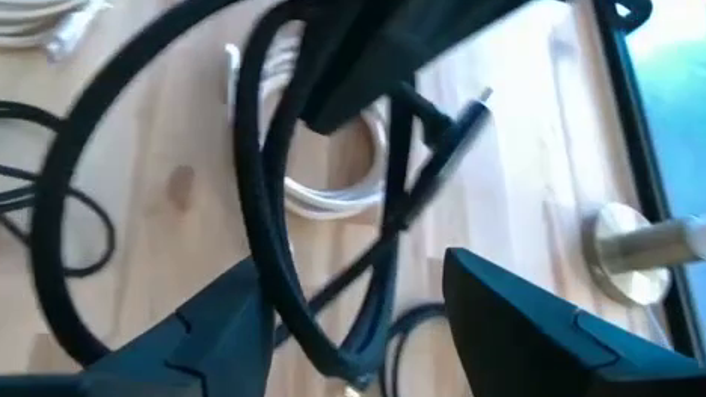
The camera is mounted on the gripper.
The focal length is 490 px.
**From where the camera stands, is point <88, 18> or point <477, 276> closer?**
point <477, 276>

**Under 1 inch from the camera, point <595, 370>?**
nope

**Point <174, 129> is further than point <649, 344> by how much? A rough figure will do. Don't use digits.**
eleven inches

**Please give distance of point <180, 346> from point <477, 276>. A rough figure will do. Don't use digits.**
two inches

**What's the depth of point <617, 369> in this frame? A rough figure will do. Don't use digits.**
two inches

